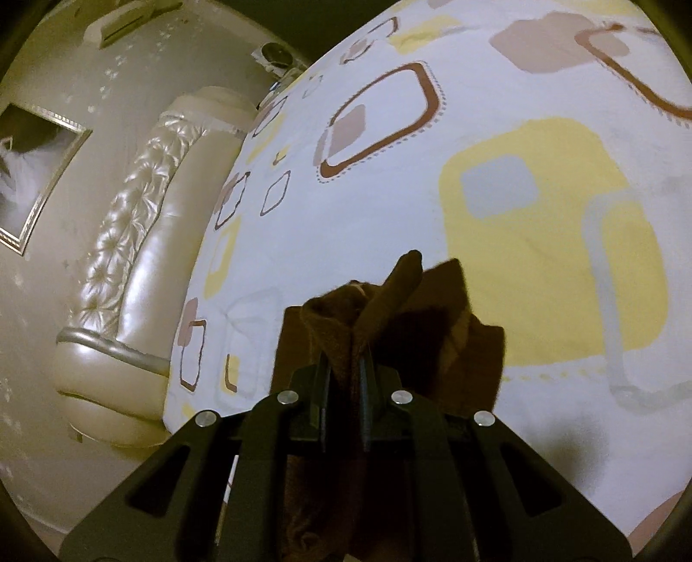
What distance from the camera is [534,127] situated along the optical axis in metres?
0.171

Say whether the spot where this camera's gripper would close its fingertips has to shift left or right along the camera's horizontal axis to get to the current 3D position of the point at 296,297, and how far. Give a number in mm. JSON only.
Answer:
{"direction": "left", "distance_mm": 68}

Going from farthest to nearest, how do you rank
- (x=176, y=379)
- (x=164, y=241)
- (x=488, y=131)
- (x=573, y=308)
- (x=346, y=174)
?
(x=164, y=241) > (x=176, y=379) > (x=346, y=174) > (x=488, y=131) > (x=573, y=308)

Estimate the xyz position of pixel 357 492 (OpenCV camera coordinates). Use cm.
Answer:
(0.4, 9.2, 8.8)

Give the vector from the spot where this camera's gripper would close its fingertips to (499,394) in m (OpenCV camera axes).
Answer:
(0.099, 0.039, 0.014)

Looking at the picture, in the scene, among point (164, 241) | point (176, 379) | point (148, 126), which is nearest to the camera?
point (176, 379)

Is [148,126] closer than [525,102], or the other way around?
[525,102]

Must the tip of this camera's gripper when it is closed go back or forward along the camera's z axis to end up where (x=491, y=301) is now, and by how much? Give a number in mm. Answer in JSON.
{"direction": "forward", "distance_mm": 41}

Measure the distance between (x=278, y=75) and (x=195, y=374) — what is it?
7.706 feet

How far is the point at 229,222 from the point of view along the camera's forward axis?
2.638 feet

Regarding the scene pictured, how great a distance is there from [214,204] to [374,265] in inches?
43.69

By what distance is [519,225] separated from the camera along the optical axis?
168 mm

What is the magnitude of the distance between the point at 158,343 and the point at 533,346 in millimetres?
1122

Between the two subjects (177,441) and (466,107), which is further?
(466,107)

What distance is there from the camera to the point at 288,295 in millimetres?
371

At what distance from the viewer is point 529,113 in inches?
6.94

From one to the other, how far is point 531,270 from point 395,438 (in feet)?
0.504

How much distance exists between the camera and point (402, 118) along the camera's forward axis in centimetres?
31.9

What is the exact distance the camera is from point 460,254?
201 mm

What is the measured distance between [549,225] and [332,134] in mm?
429

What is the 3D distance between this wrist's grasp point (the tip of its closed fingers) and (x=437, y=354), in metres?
0.067

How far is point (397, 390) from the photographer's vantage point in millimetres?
82

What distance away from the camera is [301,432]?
0.066m

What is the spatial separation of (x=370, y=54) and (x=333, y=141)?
372mm

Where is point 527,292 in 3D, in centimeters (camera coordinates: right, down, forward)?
(12.3, 0.8, 15.2)

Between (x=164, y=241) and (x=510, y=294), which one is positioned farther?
(x=164, y=241)

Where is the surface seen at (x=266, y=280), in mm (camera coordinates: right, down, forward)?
(-137, 2, 440)
